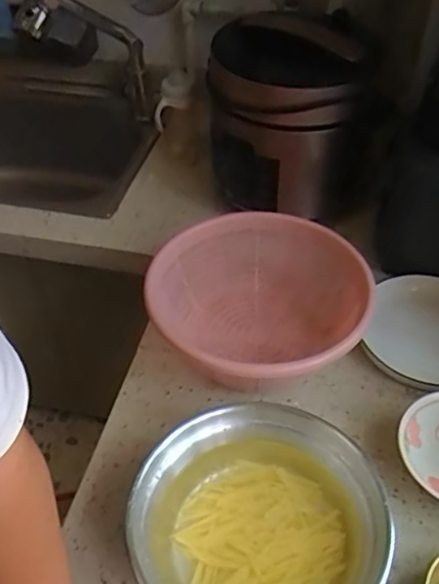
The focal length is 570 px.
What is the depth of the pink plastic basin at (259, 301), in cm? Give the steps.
Edges: (143, 292), (374, 292)
Physical size ≈ 31.0 cm
Apparent size = 374 - 143 = 231 px
Depth = focal length × physical size / apparent size = 570 × 31.0 / 231 = 76.5 cm
